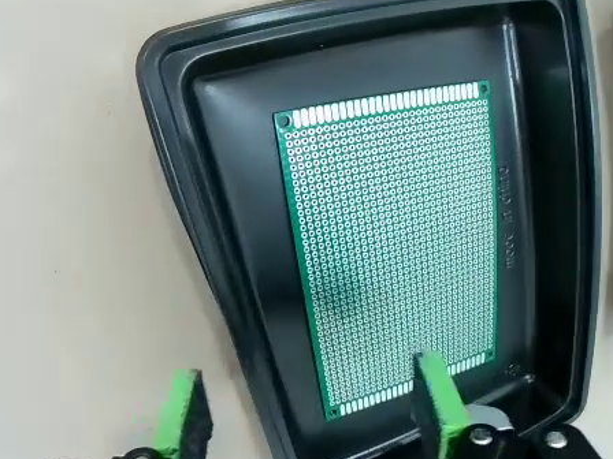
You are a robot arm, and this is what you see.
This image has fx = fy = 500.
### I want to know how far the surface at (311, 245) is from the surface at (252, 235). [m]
0.020 metres

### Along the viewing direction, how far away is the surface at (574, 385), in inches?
7.5 inches

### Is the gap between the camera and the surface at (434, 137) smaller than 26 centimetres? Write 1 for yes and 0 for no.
1

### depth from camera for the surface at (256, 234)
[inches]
6.0 inches

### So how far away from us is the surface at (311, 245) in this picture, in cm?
16.0 centimetres

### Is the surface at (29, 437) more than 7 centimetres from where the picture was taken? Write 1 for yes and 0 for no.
1

